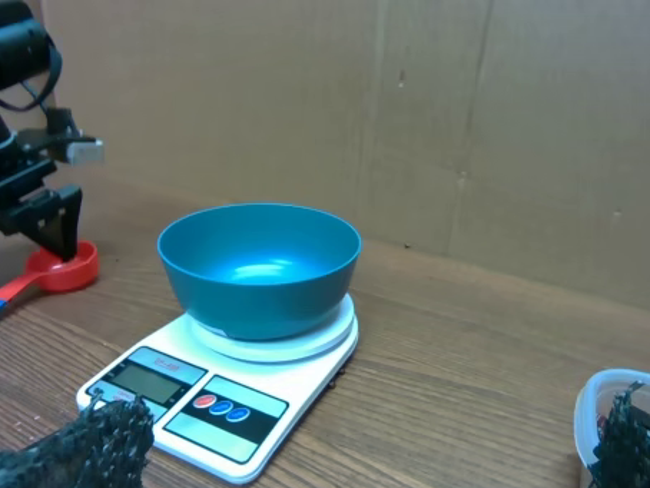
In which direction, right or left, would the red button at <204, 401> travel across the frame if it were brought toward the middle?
Right.
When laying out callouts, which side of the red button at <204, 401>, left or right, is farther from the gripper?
Left.
